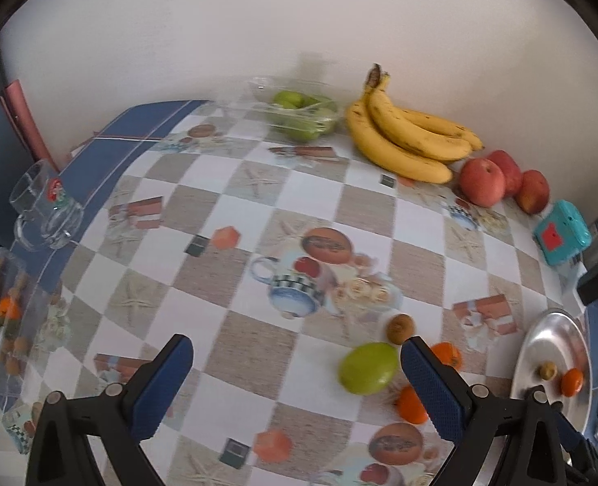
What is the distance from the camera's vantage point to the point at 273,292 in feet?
0.73

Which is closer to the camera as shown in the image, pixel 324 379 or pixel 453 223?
pixel 324 379

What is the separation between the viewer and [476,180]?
0.27 metres

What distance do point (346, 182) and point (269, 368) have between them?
0.23 metres

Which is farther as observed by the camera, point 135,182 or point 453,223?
point 135,182

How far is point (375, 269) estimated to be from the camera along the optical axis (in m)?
0.24

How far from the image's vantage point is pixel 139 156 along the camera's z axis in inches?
13.43

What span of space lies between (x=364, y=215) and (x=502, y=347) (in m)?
0.22

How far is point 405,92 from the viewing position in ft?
1.10

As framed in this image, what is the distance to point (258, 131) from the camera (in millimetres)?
368

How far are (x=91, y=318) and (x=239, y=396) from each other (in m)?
0.19

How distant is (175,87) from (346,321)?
57.3cm

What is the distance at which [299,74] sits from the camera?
1.225 feet

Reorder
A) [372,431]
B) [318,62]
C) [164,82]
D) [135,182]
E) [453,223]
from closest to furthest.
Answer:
[372,431] < [453,223] < [135,182] < [318,62] < [164,82]

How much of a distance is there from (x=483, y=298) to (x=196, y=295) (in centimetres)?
30.5

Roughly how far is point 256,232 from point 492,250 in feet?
0.97

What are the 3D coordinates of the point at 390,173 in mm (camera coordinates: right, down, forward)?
(125, -97, 320)

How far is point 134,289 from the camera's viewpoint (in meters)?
0.22

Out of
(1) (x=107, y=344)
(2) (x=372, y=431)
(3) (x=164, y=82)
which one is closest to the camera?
(2) (x=372, y=431)

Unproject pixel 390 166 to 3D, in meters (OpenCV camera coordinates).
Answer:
(0.122, -0.103, 0.307)

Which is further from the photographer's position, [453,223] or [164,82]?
[164,82]

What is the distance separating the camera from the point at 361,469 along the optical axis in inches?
5.32

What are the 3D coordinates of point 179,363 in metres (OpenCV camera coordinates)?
(-0.050, 0.049, 0.087)
